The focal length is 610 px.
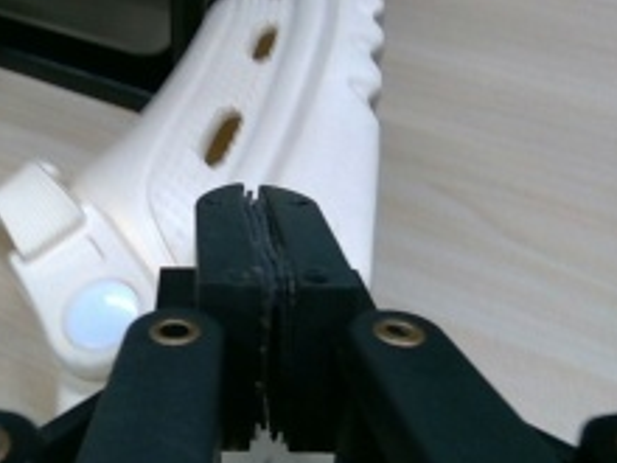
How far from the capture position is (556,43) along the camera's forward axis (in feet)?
1.271

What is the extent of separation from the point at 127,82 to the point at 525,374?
0.691ft

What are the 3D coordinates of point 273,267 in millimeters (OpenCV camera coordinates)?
(-5, 5, 86)

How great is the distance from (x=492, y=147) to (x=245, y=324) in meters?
0.258

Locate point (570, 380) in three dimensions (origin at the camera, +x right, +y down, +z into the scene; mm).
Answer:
(90, 52, 236)

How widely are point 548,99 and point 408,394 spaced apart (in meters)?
0.319

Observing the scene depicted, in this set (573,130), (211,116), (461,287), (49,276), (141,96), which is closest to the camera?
(49,276)

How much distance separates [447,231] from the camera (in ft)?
0.899

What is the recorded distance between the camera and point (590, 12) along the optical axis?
41.8 centimetres

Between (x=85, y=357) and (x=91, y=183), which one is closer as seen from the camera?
(x=85, y=357)

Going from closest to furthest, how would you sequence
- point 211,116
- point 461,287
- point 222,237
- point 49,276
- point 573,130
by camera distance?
point 222,237
point 49,276
point 211,116
point 461,287
point 573,130

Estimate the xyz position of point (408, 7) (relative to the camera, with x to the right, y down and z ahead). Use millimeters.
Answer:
(62, -142, 395)

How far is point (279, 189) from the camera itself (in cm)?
11.3

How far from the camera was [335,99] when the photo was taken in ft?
0.498

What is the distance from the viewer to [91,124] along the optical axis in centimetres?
28.3

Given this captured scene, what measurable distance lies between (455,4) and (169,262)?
0.335 meters

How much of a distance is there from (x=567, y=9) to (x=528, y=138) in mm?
146

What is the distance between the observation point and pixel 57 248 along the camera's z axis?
0.442ft

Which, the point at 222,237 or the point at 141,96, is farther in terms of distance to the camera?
the point at 141,96

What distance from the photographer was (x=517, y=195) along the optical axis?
0.969 ft

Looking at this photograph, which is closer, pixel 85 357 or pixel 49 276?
pixel 85 357

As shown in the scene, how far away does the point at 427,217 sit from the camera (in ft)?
0.908

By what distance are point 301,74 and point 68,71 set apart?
7.12 inches
